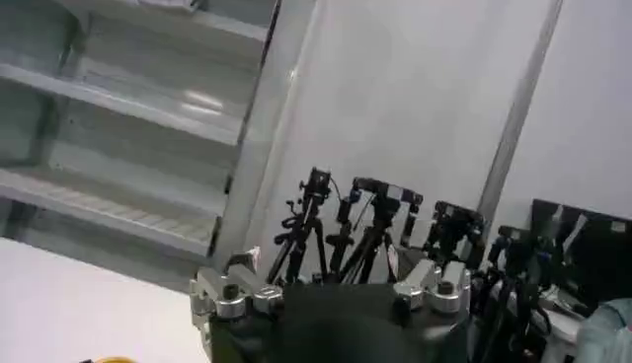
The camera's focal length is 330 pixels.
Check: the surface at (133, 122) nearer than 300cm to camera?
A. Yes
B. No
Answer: A.
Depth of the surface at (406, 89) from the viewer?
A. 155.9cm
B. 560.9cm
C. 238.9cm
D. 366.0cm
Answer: A.
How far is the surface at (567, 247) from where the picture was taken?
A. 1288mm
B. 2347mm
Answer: A.
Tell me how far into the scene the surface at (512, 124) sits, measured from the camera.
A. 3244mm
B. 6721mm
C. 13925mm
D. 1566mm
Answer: D.
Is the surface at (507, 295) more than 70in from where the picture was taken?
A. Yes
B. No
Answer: B.
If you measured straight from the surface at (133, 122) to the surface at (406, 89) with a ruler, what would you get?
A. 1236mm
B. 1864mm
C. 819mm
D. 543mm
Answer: A.
